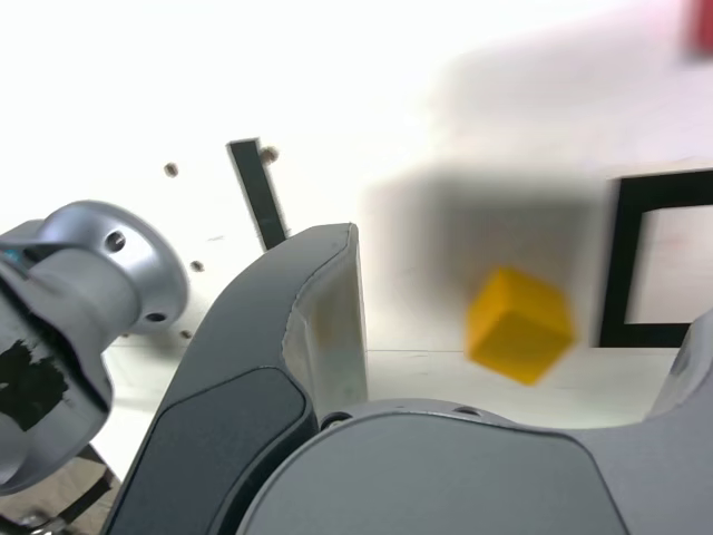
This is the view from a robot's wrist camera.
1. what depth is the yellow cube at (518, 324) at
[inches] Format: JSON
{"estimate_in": 8.2}
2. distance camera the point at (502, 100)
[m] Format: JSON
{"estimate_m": 0.194}
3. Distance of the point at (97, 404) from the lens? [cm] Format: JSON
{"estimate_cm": 24.6}
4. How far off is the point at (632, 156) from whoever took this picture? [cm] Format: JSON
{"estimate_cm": 19.5}
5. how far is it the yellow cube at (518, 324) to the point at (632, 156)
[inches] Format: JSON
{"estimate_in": 3.6}
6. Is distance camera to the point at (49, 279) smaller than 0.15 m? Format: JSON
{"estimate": false}
